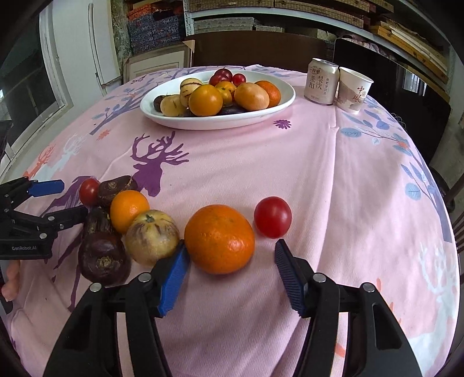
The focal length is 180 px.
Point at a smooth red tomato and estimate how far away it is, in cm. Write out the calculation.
Position in the image: (273, 212)
Endpoints: (272, 196), (272, 238)
Apparent size = 238 - 196 = 42 px
True size ≈ 2.9 cm
Depth = focal length · true size / apparent size = 180 · 2.9 / 42 = 12.4 cm
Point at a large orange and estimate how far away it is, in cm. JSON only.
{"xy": [218, 235], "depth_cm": 9.9}
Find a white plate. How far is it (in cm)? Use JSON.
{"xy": [218, 122], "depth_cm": 18.5}
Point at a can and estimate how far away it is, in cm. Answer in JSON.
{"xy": [322, 76], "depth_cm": 24.2}
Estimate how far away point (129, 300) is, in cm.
5.6
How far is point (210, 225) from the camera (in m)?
0.102
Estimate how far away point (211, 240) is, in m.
0.097
